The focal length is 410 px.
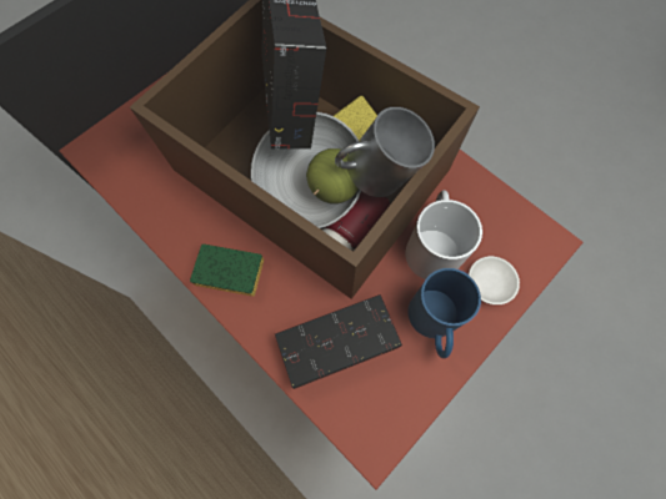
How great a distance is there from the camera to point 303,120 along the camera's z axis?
0.551 m

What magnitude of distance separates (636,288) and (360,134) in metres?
1.172

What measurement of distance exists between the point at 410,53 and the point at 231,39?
119.9 cm

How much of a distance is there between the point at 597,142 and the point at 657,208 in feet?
1.006

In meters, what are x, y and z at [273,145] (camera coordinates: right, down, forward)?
(-0.084, -0.146, 0.582)

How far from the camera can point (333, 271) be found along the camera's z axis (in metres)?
0.597

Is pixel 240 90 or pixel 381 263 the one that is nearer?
pixel 381 263

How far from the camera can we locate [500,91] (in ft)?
5.242

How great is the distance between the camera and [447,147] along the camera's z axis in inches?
22.28

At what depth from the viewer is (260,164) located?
65.9 cm

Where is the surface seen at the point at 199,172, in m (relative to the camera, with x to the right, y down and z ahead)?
(-0.207, -0.119, 0.641)

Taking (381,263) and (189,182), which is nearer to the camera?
(381,263)

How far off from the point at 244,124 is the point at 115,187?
25.8 cm

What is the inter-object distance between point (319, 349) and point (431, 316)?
173 mm

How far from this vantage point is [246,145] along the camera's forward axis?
0.768m

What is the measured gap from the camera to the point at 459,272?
22.26 inches

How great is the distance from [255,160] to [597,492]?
1260 millimetres

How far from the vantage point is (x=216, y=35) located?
641 mm

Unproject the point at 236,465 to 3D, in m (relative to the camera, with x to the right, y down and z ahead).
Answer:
(-0.201, 0.453, 0.858)

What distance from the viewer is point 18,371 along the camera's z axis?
18.98 inches
